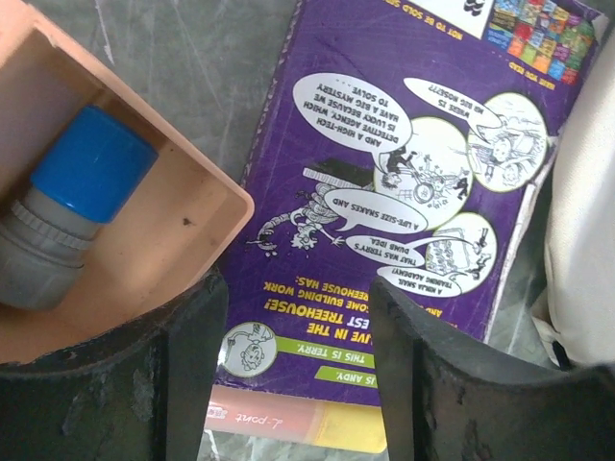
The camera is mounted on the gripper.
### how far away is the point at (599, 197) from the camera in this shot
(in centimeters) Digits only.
19.7

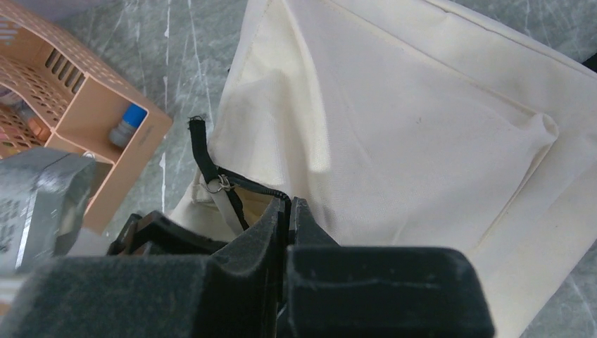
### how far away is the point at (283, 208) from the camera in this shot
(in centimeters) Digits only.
12.3

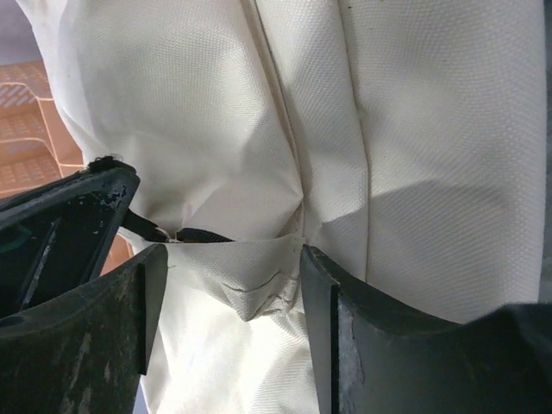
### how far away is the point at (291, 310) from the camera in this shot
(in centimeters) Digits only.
16.0

